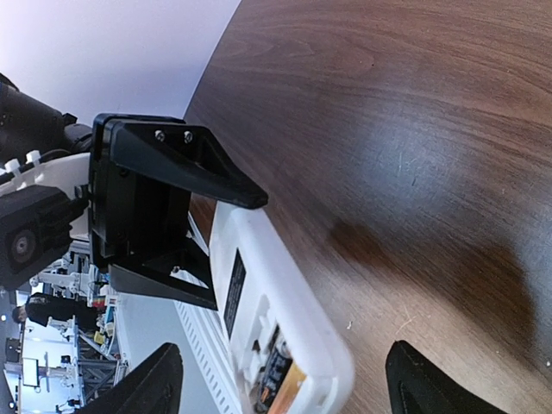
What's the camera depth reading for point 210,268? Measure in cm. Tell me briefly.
I'd say 17.3cm.

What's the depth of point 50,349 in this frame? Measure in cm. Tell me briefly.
241.6cm, roughly.

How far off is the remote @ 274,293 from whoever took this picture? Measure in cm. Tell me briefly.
7.7cm from the camera.

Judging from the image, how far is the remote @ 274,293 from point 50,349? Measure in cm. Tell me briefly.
Straight line: 395.8cm.

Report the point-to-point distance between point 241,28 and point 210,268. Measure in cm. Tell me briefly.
My estimate is 47.1cm.

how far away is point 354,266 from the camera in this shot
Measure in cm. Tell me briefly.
I'd estimate 20.2cm.

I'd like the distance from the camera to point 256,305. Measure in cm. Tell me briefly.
The depth is 8.5cm.

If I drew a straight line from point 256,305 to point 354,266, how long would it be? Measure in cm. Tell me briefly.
Roughly 13.2cm.

